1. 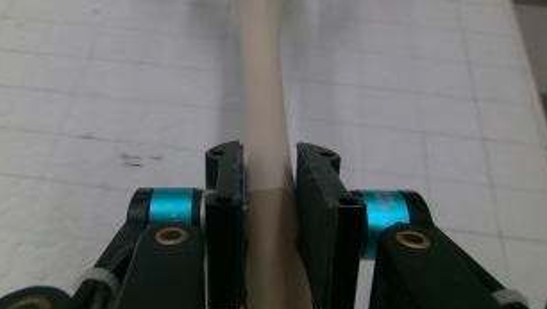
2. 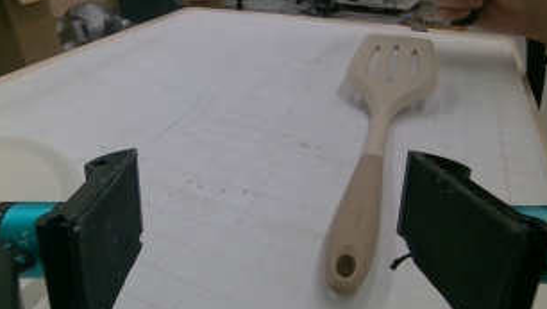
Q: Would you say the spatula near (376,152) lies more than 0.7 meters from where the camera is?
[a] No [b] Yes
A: a
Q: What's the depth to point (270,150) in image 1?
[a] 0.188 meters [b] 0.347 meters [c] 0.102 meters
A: c
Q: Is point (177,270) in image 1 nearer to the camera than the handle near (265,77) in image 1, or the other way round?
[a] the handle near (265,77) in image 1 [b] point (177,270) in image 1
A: b
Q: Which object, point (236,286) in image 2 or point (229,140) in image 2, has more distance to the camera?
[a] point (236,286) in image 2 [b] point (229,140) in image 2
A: b
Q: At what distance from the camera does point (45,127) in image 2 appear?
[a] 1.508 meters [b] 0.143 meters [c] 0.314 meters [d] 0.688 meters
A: c
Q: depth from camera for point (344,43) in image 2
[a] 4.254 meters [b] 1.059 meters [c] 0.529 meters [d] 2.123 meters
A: c
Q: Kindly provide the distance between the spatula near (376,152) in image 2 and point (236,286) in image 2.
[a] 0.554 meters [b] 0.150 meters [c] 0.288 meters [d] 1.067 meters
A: b
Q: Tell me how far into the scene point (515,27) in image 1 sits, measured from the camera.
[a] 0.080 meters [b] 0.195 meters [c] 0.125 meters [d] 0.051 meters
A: b
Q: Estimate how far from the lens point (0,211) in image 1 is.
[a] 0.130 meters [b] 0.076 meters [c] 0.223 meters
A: a
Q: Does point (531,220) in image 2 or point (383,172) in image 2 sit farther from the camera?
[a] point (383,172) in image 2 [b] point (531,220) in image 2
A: a
